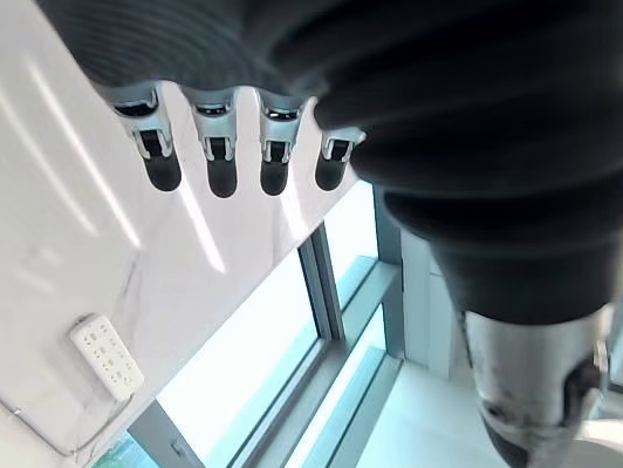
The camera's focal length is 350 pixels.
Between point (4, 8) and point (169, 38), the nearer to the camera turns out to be point (169, 38).
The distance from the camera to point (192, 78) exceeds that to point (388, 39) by 0.059 m.
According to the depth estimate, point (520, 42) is 0.044 m from the camera.
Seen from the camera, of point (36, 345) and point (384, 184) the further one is point (36, 345).
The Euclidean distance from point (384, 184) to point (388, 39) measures 0.022 m.
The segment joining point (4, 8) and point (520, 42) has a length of 0.706 m.
